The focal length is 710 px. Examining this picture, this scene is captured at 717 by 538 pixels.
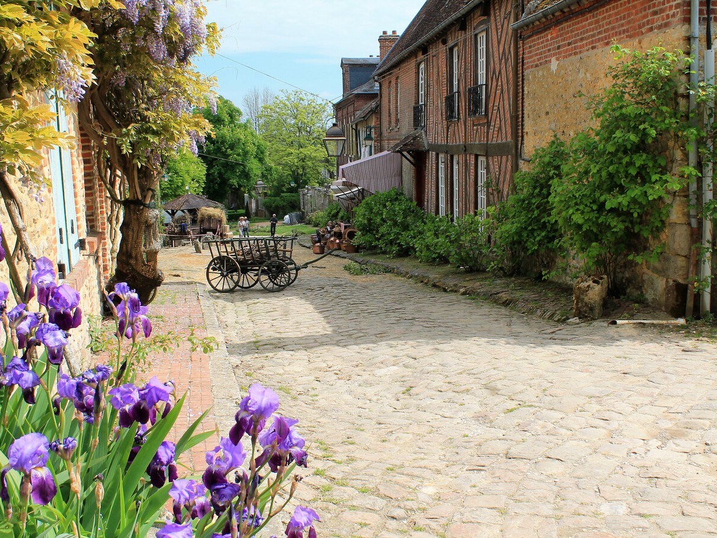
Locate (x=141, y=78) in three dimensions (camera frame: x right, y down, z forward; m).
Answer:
(-2.47, -2.16, 8.10)

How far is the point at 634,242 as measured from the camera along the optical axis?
354 inches

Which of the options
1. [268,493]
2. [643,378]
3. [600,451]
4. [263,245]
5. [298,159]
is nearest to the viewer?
[268,493]

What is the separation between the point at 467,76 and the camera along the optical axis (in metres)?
16.2

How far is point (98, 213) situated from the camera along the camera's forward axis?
9.36m

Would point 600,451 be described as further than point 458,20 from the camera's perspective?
No

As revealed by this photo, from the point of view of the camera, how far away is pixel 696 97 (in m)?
7.74

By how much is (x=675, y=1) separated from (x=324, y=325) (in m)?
5.89

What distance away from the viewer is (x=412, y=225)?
18919 millimetres

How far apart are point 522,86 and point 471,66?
3400 millimetres

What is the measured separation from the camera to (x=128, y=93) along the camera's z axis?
321 inches

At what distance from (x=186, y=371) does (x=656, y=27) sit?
658 centimetres

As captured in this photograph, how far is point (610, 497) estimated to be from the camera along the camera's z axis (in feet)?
13.5

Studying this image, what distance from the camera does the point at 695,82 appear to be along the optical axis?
7832 mm

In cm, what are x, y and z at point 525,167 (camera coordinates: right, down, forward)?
(293, -179, 1258)

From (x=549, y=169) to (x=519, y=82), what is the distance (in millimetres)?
2850

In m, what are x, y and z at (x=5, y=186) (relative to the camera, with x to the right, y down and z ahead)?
(-1.82, -0.43, 3.67)

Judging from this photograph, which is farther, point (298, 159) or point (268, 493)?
point (298, 159)

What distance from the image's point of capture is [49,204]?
17.6ft

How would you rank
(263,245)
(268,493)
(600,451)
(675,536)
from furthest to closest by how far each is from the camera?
1. (263,245)
2. (600,451)
3. (675,536)
4. (268,493)

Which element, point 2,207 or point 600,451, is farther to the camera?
point 600,451

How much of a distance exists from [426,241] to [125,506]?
1425 cm

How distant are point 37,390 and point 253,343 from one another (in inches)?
247
